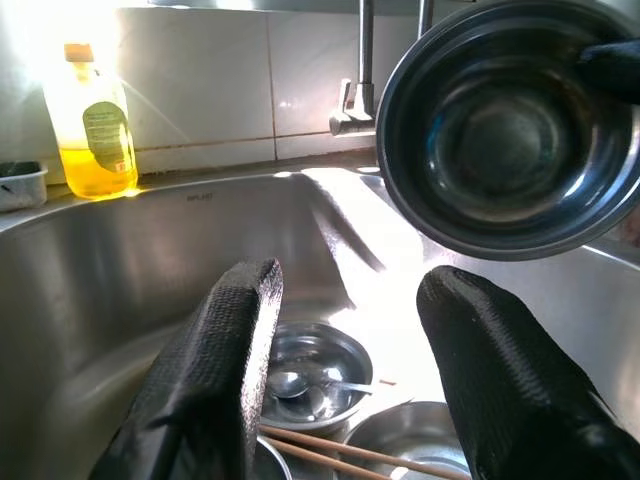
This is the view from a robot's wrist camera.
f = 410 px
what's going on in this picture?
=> a gripper with black fingers is over a metal sink holding some dishes, with another metal bowl held up on the right and a bottle of yellow liquid behind the sink.
Kindly provide the distance between pixel column 275, row 38 and the small steel bowl at column 315, row 372. Measure in inches. Digits only.
=> 16.4
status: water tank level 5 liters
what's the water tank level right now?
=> 5 liters
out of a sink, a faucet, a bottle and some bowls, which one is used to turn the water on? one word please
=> faucet
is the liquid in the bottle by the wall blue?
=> no, it's yellow
Pixel column 354, row 311 and the spoon at column 291, row 382: distance? Measure in inches. Digits only.
=> 5.6
